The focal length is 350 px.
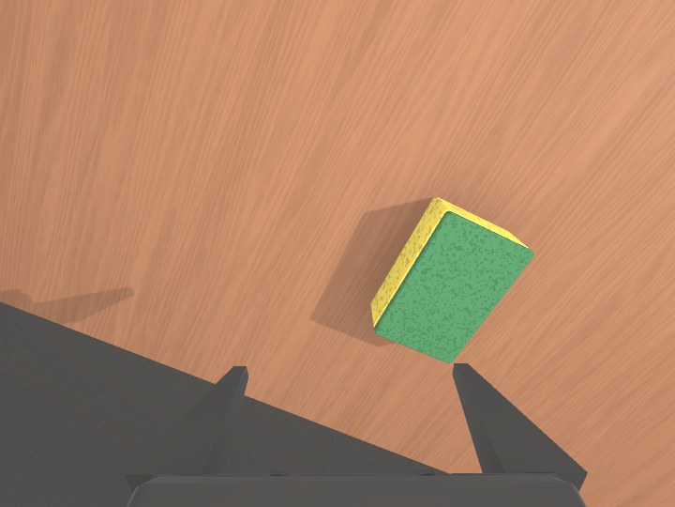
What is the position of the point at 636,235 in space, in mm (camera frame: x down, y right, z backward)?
(-14, 228, -269)

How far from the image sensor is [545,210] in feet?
0.860

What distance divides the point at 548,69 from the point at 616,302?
199mm

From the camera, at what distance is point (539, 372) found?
32.5 centimetres

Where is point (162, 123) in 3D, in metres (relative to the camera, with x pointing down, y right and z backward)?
(-0.089, -0.120, -0.242)

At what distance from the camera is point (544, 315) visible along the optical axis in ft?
0.984

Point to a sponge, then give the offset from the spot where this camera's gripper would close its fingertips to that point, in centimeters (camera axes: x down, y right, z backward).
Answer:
(446, 281), offset (-2.5, 7.1, -11.0)

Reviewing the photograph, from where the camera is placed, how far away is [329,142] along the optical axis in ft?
0.803

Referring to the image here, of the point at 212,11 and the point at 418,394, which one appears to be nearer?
the point at 212,11

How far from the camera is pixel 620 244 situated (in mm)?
272

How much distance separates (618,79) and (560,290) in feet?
0.511

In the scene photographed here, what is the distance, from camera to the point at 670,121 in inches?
9.28

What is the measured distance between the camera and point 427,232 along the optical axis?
24.1 cm

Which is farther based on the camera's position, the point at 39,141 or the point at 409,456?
the point at 409,456

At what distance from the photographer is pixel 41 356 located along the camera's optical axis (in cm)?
146.2

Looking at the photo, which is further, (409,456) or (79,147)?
(409,456)

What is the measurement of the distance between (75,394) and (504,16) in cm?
198.5

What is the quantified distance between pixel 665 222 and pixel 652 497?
0.341m
